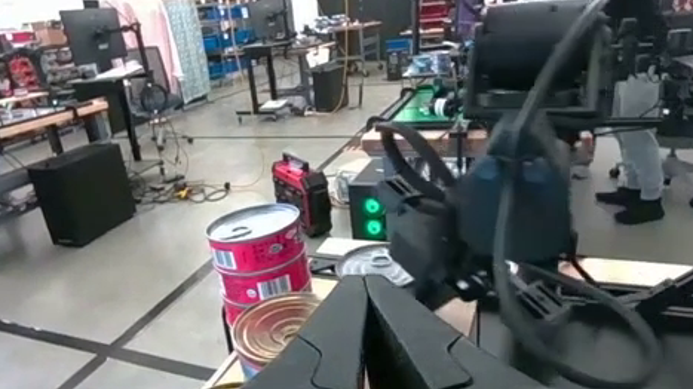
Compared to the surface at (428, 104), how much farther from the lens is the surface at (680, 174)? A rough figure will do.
approximately 4 feet
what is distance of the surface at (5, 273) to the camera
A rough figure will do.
approximately 9 feet
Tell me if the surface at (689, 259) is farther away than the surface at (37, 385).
yes
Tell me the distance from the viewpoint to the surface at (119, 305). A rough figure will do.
approximately 8 feet
